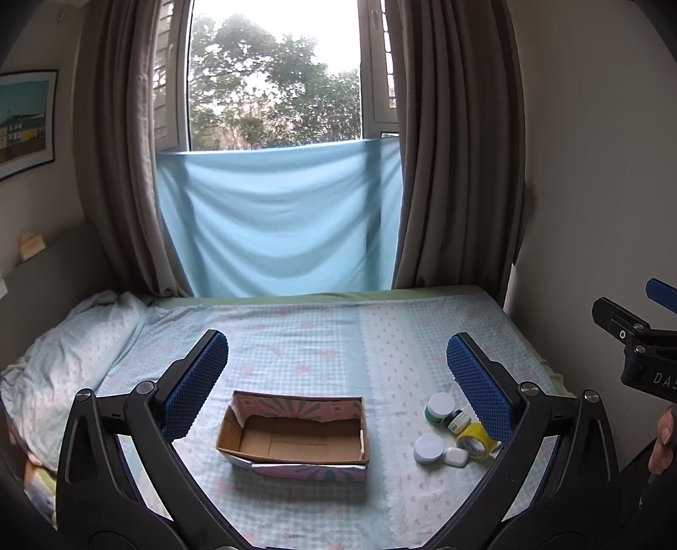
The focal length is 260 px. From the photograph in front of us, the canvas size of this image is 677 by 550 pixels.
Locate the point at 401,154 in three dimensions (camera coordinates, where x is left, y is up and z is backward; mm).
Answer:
(-256, 425, -984)

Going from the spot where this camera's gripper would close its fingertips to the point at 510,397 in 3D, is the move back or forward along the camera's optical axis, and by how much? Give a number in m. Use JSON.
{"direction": "back", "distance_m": 0.066}

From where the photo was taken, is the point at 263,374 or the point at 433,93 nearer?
the point at 263,374

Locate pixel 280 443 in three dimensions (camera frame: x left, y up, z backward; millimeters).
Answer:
(143, -452, -512)

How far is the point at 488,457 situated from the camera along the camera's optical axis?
16.08 inches

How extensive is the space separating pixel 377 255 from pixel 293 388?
808 millimetres

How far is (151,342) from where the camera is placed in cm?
80.9

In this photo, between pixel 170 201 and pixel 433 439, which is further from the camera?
pixel 170 201

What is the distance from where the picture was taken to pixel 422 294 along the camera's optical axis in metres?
1.057

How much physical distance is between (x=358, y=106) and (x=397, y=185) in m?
0.420

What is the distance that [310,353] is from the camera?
2.657 ft

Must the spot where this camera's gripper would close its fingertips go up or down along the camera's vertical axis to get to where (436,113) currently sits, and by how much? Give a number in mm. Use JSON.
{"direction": "up", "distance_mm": 589}

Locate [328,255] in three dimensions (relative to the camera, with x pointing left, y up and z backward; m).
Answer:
(0.048, 0.019, -1.292)

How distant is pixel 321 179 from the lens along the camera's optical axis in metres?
1.144

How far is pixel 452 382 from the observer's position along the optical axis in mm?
651

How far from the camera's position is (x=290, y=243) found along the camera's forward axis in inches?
49.57

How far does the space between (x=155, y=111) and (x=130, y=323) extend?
103.9 centimetres

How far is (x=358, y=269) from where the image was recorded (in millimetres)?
1333

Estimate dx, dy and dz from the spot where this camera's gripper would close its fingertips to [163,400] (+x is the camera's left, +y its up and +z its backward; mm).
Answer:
(60, -14, 66)

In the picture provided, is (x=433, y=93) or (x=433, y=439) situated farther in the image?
(x=433, y=93)

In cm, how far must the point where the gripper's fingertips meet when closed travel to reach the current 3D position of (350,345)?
74.9

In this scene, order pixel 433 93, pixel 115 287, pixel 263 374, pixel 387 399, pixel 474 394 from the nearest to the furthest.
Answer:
1. pixel 474 394
2. pixel 387 399
3. pixel 263 374
4. pixel 433 93
5. pixel 115 287

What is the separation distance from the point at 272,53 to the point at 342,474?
154.3cm

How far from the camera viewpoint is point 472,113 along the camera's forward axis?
82.8 centimetres

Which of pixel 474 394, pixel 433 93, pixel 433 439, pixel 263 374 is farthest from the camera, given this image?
pixel 433 93

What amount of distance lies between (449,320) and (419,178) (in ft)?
1.805

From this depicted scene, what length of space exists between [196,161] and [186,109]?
292 mm
